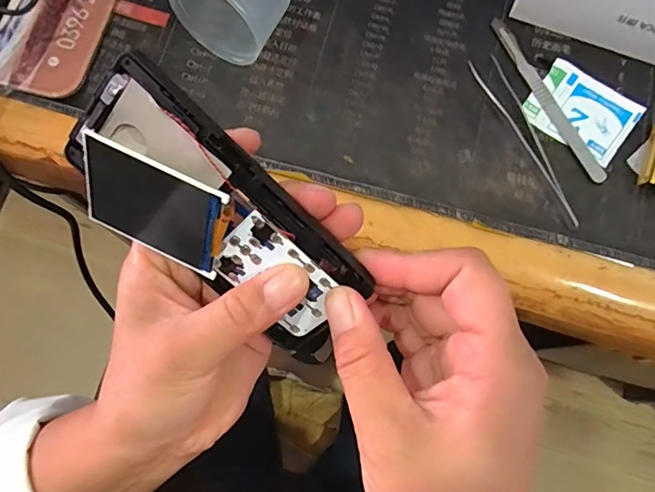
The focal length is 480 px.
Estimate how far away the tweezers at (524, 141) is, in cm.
31.5
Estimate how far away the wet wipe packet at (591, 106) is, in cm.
32.0
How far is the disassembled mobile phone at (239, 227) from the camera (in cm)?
18.9
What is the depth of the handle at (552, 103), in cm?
32.3
